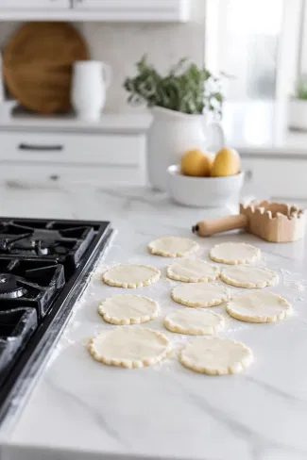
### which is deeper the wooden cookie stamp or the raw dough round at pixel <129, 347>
The wooden cookie stamp

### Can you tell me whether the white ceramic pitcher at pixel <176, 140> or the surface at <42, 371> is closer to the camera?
The surface at <42, 371>

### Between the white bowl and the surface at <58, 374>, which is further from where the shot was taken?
The white bowl

